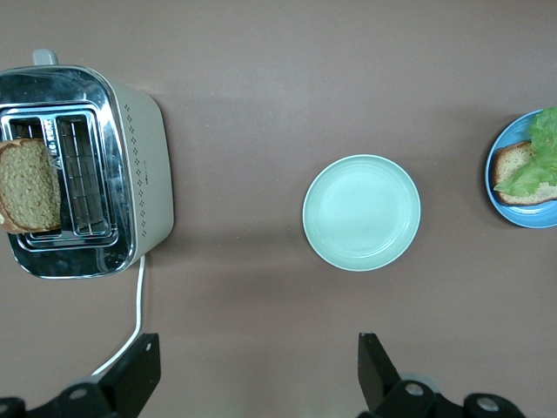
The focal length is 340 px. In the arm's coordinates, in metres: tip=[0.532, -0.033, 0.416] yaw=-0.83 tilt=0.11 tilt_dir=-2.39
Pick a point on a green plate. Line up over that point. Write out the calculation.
Green plate: pixel (360, 215)
Spot straight below the gripper: (275, 200)
Offset right in the picture ~ 0.147 m
Offset up in the picture ~ -0.029 m
Picture right, in the arm's axes = (cos(yaw), sin(yaw)) = (cos(-0.83), sin(-0.83)) = (0.675, -0.738)
Picture up, in the arm's axes = (-sin(yaw), cos(yaw)) = (0.738, 0.675)
Move = offset right * picture right + offset up * picture up = 0.147 * (0.675, -0.738) + (-0.029) * (0.738, 0.675) = (0.078, -0.128) m
Target = tip + move = (0.532, -0.033) + (0.078, -0.128) = (0.610, -0.161) m
Length of the move = sqrt(0.078**2 + (-0.128)**2) = 0.150 m
Lined up already (within 0.02 m)? 0.150 >= 0.02, so no
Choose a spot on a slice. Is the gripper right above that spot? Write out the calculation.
Slice: pixel (30, 187)
Spot straight below the gripper: (275, 200)
Offset right in the picture ~ -0.274 m
Offset up in the picture ~ 0.050 m
Picture right, in the arm's axes = (cos(yaw), sin(yaw)) = (cos(-0.83), sin(-0.83)) = (0.675, -0.738)
Picture up, in the arm's axes = (-sin(yaw), cos(yaw)) = (0.738, 0.675)
Move = offset right * picture right + offset up * picture up = -0.274 * (0.675, -0.738) + 0.050 * (0.738, 0.675) = (-0.148, 0.236) m
Target = tip + move = (0.532, -0.033) + (-0.148, 0.236) = (0.384, 0.203) m
Length of the move = sqrt((-0.148)**2 + 0.236**2) = 0.279 m
Lined up (within 0.02 m)? 0.279 >= 0.02, so no
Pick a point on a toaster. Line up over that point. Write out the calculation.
Toaster: pixel (99, 126)
Spot straight below the gripper: (275, 200)
Offset right in the picture ~ -0.194 m
Offset up in the picture ~ 0.117 m
Picture right, in the arm's axes = (cos(yaw), sin(yaw)) = (cos(-0.83), sin(-0.83)) = (0.675, -0.738)
Picture up, in the arm's axes = (-sin(yaw), cos(yaw)) = (0.738, 0.675)
Move = offset right * picture right + offset up * picture up = -0.194 * (0.675, -0.738) + 0.117 * (0.738, 0.675) = (-0.045, 0.222) m
Target = tip + move = (0.532, -0.033) + (-0.045, 0.222) = (0.487, 0.189) m
Length of the move = sqrt((-0.045)**2 + 0.222**2) = 0.227 m
Lined up already (within 0.02 m)? 0.227 >= 0.02, so no
